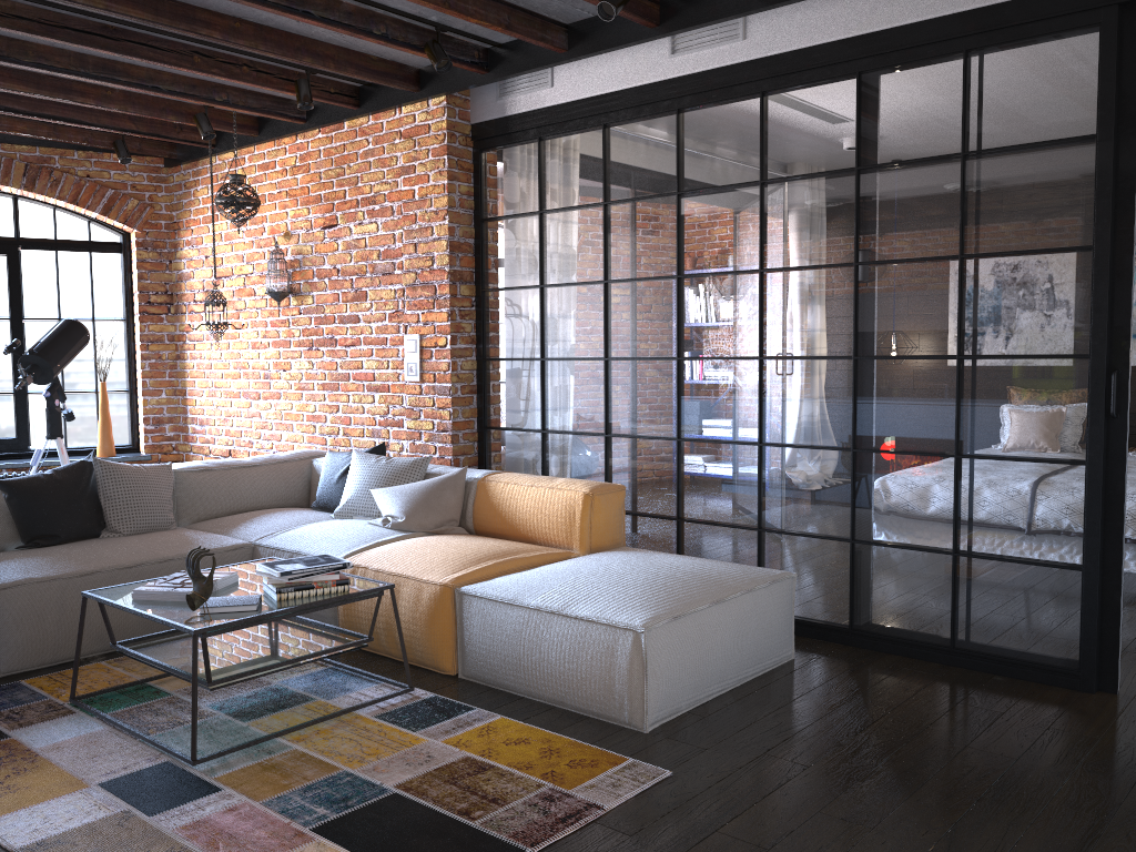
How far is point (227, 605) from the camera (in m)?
3.159
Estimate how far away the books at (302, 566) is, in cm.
340.0
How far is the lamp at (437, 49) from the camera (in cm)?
451.5
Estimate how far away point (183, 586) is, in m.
3.407
